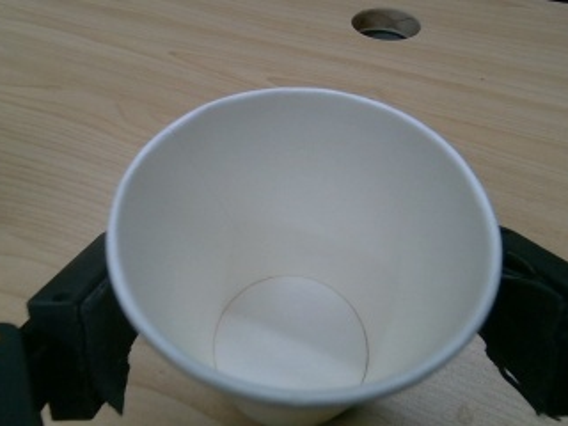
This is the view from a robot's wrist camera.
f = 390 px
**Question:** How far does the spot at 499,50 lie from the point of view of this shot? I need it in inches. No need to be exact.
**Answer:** 10

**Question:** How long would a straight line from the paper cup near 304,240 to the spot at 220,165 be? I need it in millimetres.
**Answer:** 37

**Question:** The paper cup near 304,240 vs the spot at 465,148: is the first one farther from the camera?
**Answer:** Nope.

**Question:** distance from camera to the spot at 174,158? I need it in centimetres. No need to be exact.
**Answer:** 8

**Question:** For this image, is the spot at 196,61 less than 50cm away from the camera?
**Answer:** Yep.

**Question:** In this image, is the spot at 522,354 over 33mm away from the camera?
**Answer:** Yep.

